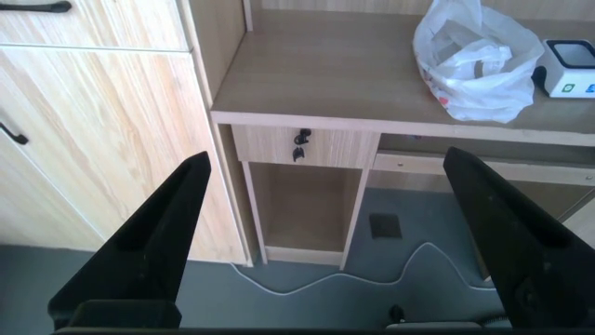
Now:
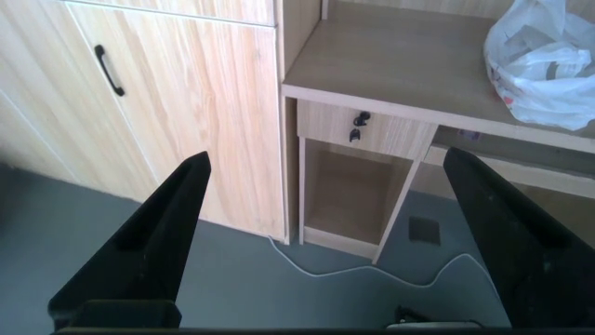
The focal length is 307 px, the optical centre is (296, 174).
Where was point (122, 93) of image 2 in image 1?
[25, 141]
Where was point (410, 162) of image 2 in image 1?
[359, 171]
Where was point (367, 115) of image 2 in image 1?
[308, 132]
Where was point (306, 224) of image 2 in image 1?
[267, 244]
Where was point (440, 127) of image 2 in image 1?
[382, 135]
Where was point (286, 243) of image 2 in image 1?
[250, 265]
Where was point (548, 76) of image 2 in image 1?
[476, 74]
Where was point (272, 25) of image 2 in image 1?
[187, 50]
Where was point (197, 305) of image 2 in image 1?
out of view
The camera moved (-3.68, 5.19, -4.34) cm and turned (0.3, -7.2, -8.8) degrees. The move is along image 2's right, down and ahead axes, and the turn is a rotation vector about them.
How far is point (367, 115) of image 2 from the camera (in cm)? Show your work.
In image 1: (308, 132)
Lens distortion: small
Without the rotation = (308, 132) rotated by (-0.3, 7.2, 8.8) degrees = (353, 138)
Parallax in y = 138 - 115 = 23 px
Pixels from centre = 138 - 174 = -36 px
Depth = (focal length * move down - pixels from centre * move ahead) / parallax = (307 * 5.19 - (-36) * (-4.34)) / 23 = (1593.33 - 156.24) / 23 = 1437.09 / 23 = 62.5 cm
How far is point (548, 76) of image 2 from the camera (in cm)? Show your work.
In image 1: (476, 74)
Lens distortion: small
Without the rotation = (476, 74) rotated by (-0.3, 7.2, 8.8) degrees = (547, 101)
Parallax in y = 101 - 76 = 25 px
Pixels from centre = 101 - 174 = -73 px
Depth = (focal length * move down - pixels from centre * move ahead) / parallax = (307 * 5.19 - (-73) * (-4.34)) / 25 = (1593.33 - 316.82) / 25 = 1276.51 / 25 = 51.1 cm
